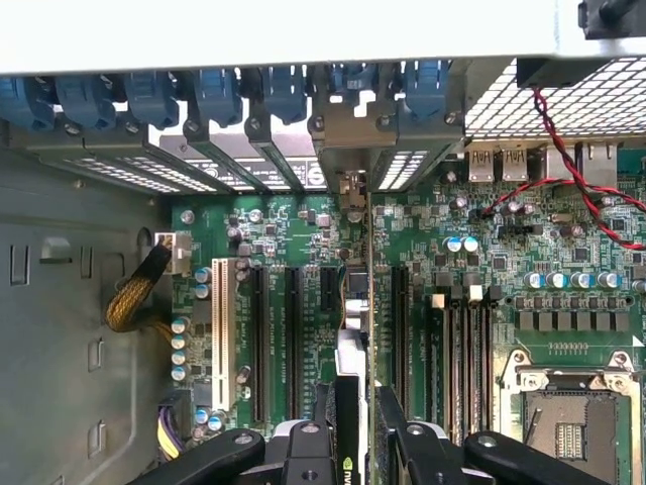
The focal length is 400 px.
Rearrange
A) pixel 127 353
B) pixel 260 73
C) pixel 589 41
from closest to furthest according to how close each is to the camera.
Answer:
pixel 589 41
pixel 260 73
pixel 127 353

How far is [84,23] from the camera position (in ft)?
0.281

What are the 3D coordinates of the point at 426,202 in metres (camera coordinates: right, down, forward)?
(0.061, -0.026, 0.232)

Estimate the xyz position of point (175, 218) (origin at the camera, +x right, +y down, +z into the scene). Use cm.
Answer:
(-8.9, -1.7, 24.1)

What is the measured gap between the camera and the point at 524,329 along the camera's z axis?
0.741 ft

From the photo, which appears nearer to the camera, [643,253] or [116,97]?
[116,97]

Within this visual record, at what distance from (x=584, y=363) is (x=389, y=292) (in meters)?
0.118

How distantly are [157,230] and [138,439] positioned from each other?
0.117 meters

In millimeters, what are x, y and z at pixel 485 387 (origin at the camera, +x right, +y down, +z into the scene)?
(93, 80, 225)

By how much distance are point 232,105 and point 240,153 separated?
35mm

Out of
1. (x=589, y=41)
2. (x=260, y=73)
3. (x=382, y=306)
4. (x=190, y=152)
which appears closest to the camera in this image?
(x=589, y=41)

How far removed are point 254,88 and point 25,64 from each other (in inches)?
2.28

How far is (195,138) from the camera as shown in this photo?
129 mm

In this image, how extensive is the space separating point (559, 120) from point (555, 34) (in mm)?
105

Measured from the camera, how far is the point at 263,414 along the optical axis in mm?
232

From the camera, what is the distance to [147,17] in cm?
8.5

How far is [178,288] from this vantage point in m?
0.239

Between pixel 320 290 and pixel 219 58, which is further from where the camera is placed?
pixel 320 290

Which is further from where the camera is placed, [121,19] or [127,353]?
[127,353]

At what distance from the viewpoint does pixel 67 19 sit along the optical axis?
8.6 cm

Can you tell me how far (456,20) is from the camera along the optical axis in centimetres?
8.1

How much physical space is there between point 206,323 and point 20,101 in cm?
15.0

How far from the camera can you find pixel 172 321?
0.778 feet
